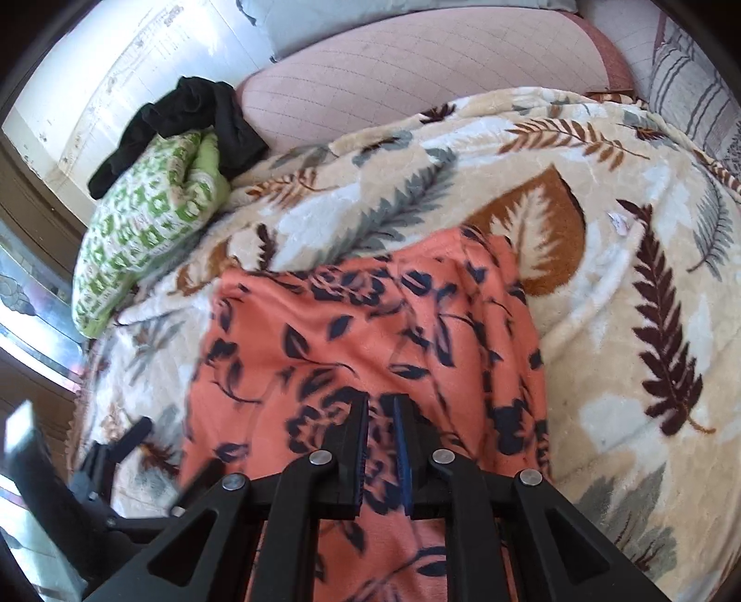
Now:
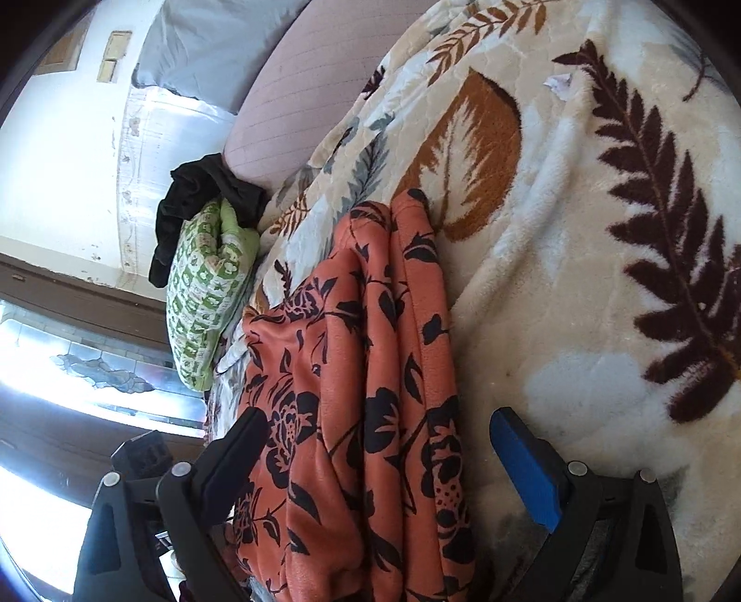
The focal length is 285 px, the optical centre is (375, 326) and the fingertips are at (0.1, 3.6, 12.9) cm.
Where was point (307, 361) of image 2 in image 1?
[380, 356]
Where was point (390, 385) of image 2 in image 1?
[519, 398]
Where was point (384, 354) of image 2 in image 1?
[514, 371]
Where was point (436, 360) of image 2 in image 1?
[539, 383]
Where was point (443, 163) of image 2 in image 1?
[517, 226]
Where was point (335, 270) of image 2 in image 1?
[451, 276]
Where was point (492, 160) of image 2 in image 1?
[562, 247]
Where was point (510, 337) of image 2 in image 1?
[568, 378]
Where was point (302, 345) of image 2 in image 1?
[350, 334]
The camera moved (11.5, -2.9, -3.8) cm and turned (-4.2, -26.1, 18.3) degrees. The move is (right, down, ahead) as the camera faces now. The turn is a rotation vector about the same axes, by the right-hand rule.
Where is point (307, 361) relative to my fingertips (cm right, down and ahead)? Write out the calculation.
In image 1: (380, 356)
Lens distortion: small
Corrected for the turn = (380, 356) rotated by (4.2, 26.1, -18.3) degrees = (525, 311)
Disparity in x = 525 - 307 = 218 px
Pixels from centre = 525 - 375 = 150 px
Depth = (focal length * move right - pixels from centre * move ahead) / disparity = (285 * 11.5 - 150 * (-3.8)) / 218 = (3277.5 - (-570)) / 218 = 3847.5 / 218 = 17.6 cm
Right of the camera ≈ -4.4 cm
Down from the camera ≈ 2.3 cm
From the fingertips = (right, down, depth) - fingertips = (-4.4, 2.3, 17.6) - (0.1, 3.6, 12.9) = (-4.5, -1.3, 4.7) cm
Would the fingertips close on that exact spot? no
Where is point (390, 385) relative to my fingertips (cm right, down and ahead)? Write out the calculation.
In image 1: (519, 398)
Lens distortion: too large to triangulate
Depth ≈ 11.7 cm
Right of the camera = (x - centre x) * depth / focal length = (390 - 375) * 11.7 / 285 = 0.6 cm
Down from the camera = (y - centre y) * depth / focal length = (385 - 326) * 11.7 / 285 = 2.4 cm
From the fingertips = (right, down, depth) - fingertips = (0.6, 2.4, 11.7) - (0.1, 3.6, 12.9) = (0.5, -1.2, -1.2) cm
Would the fingertips close on that exact spot? maybe
